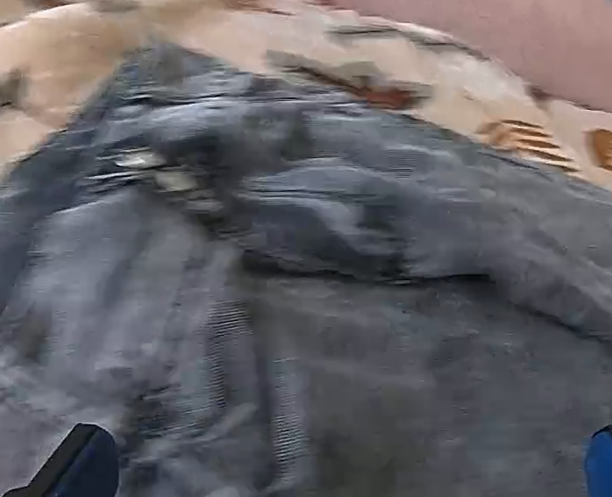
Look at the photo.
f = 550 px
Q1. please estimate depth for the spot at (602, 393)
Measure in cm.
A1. 24.8

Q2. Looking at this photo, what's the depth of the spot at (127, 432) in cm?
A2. 15.5

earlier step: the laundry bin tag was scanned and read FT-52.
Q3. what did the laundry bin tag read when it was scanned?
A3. the laundry bin tag read FT-52.

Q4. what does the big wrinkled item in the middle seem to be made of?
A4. fabric, looks like denim

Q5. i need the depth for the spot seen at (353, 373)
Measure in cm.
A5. 20.2

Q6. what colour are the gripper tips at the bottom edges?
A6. blue and black

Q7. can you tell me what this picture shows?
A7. a blurry close-up of a wrinkled grey-blue garment lying on a cream patterned cloth, with two gripper tips poking in at the bottom corners.

